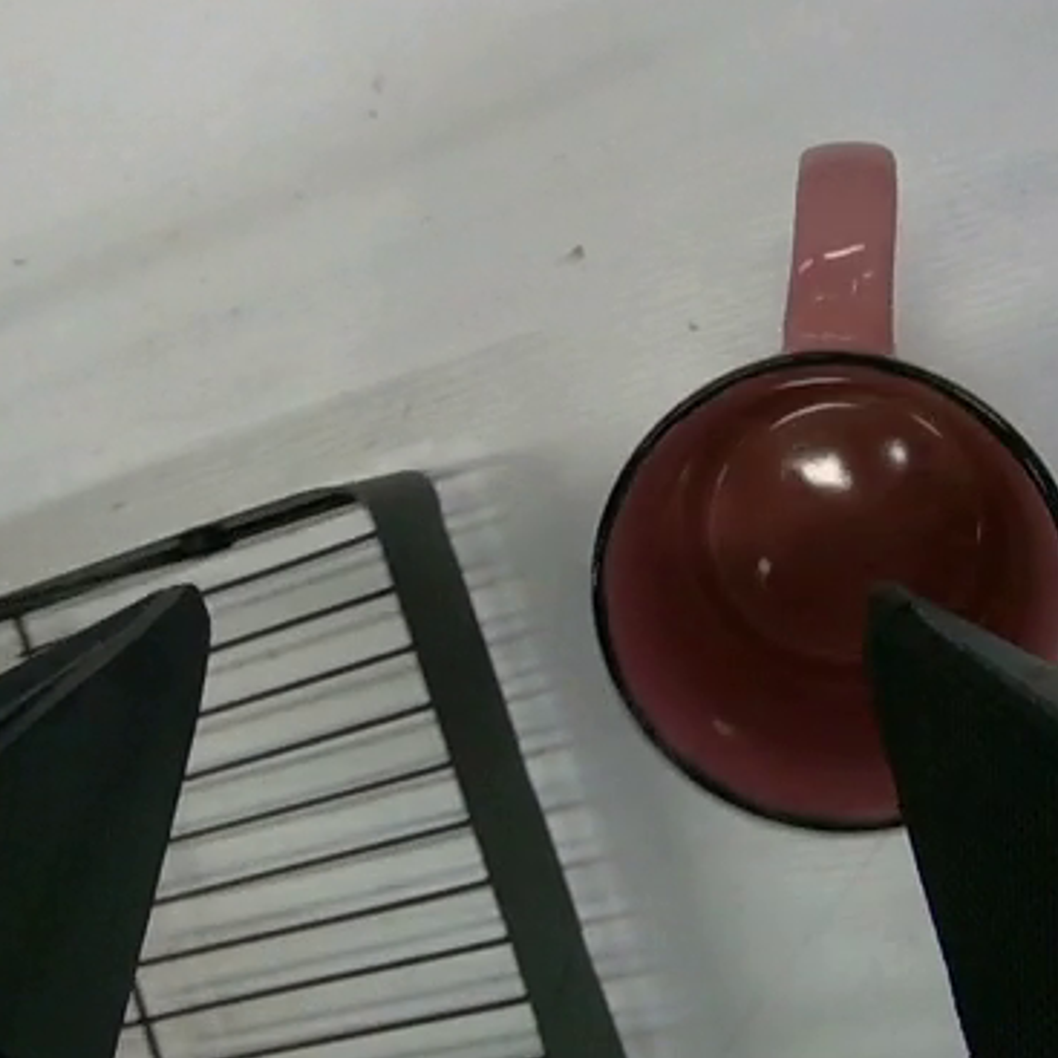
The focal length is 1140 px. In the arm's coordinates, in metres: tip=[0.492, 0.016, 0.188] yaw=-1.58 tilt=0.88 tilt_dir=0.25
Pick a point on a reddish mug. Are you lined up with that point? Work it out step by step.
Reddish mug: at (834, 583)
Spot straight below the gripper: (631, 526)
Error right in the image ≈ 0.032 m
Error up in the image ≈ -0.027 m
Image right, in the arm's axes = (cos(yaw), sin(yaw)) = (cos(-1.58), sin(-1.58)) = (-0.009, -1.000)
Image up, in the arm's axes = (-sin(yaw), cos(yaw)) = (1.000, -0.009)
Move = error right × image right + error up × image up = 0.032 × (-0.009, -1.000) + (-0.027) × (1.000, -0.009) = (-0.027, -0.032) m
Goal = tip + move = (0.492, 0.016) + (-0.027, -0.032) = (0.465, -0.016) m
Distance to move = √((-0.027)² + (-0.032)²) = 0.042 m
Lined up (within 0.02 m)? 0.042 ≥ 0.02, so no
